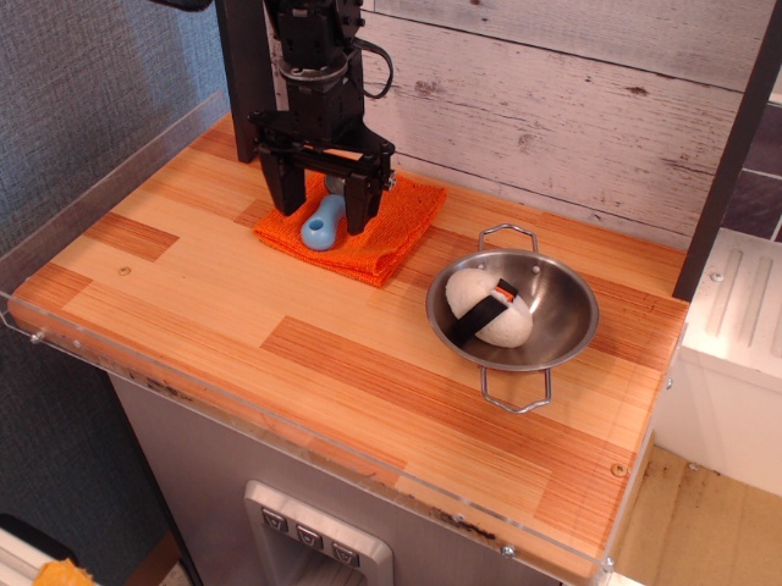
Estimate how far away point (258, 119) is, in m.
0.477
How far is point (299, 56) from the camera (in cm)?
42.2
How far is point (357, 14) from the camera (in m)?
0.431
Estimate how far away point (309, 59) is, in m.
0.421
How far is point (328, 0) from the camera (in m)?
0.414
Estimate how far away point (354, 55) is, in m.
0.448
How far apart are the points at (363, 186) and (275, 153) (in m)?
0.066
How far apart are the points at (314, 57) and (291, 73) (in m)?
0.016
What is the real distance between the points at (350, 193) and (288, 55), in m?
0.091
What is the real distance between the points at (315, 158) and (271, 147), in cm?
3.0
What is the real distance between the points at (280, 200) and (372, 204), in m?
0.063
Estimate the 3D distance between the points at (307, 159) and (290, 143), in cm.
2.0
